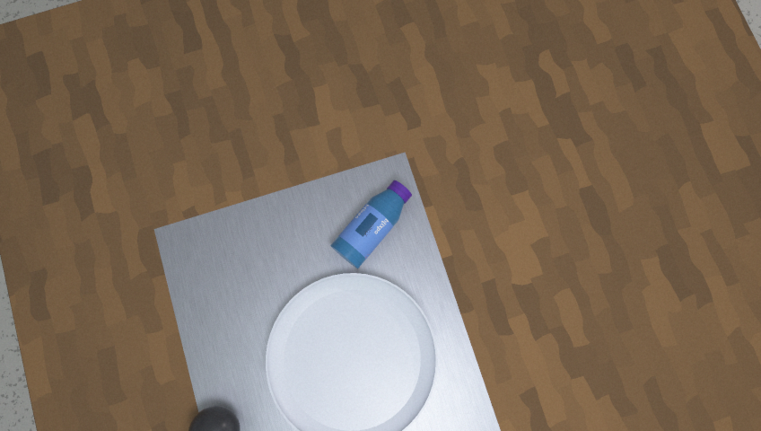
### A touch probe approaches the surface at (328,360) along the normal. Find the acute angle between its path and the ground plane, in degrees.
~90 deg

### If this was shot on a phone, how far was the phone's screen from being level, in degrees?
~11 deg

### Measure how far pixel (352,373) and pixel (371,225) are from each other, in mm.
~179mm

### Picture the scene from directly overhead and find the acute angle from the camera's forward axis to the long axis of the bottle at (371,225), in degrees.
~39 deg

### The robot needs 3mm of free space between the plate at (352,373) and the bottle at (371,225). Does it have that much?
Yep

